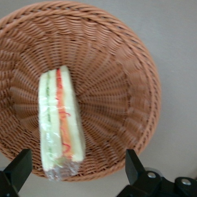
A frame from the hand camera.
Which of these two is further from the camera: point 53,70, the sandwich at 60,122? point 53,70
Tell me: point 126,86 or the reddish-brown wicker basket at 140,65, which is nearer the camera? the reddish-brown wicker basket at 140,65
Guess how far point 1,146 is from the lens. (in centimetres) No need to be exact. 27 centimetres
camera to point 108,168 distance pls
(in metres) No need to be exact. 0.28 metres
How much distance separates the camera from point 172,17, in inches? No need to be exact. 10 inches
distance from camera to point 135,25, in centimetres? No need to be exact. 25 centimetres
